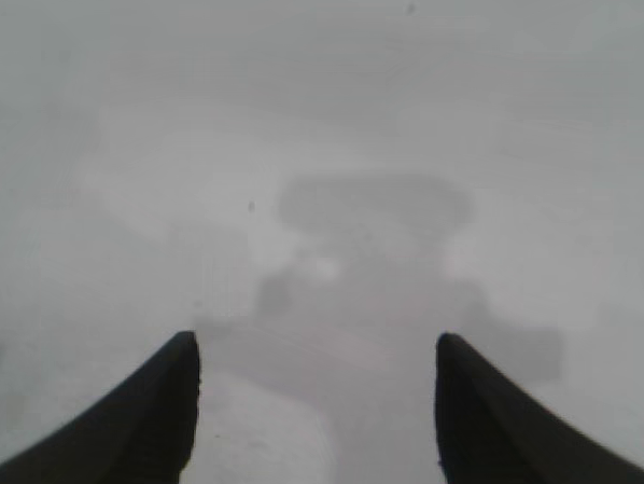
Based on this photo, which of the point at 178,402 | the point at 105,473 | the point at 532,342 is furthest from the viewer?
the point at 532,342

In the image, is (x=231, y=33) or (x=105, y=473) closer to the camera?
(x=105, y=473)

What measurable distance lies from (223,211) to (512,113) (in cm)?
14.9

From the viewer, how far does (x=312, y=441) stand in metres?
0.263

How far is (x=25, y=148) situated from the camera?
11.24 inches

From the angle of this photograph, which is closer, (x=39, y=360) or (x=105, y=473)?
(x=105, y=473)

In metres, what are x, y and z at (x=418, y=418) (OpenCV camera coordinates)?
(0.045, 0.082, 0.260)

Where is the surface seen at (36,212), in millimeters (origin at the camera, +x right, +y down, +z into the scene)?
(-145, -15, 283)

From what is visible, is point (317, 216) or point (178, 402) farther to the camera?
point (317, 216)

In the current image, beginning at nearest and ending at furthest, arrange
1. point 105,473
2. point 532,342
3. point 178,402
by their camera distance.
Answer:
point 105,473 < point 178,402 < point 532,342

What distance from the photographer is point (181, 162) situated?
0.279 meters

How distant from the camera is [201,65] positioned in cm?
28.1

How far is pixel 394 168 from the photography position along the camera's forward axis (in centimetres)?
27.0

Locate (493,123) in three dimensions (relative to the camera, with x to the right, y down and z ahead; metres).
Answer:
(0.083, -0.057, 0.267)

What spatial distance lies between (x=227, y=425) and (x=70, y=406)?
7.9 centimetres

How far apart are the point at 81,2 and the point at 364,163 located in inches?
6.74

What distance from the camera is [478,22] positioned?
271 mm

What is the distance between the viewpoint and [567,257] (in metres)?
0.259

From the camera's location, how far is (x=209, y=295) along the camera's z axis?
0.895 feet

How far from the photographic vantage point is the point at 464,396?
0.332 feet

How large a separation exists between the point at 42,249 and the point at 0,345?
52 mm

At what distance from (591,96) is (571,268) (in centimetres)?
8.3

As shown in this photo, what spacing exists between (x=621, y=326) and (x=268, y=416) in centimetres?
16.8
